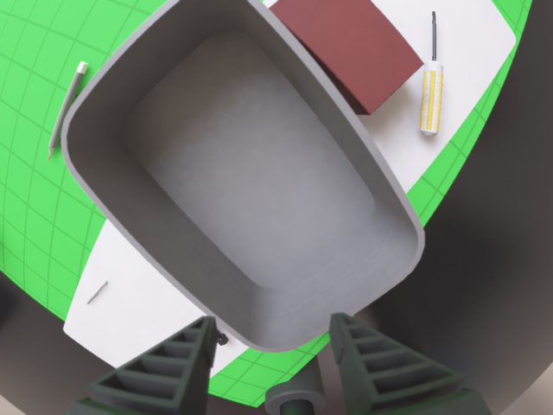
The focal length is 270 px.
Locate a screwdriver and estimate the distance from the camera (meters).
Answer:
(432, 90), 0.191 meters

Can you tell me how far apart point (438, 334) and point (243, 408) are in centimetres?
123.1

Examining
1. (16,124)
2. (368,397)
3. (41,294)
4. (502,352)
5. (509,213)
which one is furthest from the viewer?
(502,352)

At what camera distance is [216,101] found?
0.203 meters

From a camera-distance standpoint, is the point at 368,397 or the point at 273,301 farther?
the point at 273,301

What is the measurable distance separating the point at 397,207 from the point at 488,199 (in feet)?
3.841

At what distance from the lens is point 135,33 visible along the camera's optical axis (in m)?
0.113

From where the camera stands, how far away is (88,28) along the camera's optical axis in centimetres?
17.2

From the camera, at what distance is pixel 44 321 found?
109.0 centimetres

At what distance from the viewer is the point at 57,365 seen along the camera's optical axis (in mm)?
1231

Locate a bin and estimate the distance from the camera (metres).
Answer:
(241,173), 0.223 metres

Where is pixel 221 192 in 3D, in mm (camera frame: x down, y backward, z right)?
(-13, -228, -47)

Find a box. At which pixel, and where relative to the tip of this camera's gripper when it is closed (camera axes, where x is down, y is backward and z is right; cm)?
[352, 47], offset (-15.6, -5.8, 5.3)

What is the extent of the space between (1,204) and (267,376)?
16.74 inches

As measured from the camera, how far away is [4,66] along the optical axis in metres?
0.168

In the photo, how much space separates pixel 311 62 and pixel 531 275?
198.2cm

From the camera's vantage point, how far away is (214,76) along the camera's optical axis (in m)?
0.196

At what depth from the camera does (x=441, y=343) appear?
4.060 feet

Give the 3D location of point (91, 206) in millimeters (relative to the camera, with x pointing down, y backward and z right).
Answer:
(-1, -229, -187)

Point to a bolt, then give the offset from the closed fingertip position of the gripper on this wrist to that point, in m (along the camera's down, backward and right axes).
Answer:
(222, 339), offset (0.100, -0.173, -0.059)

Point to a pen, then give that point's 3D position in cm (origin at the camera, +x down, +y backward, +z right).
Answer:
(66, 106), at (-9.5, -18.8, -19.8)

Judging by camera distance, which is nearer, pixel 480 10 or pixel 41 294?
pixel 480 10
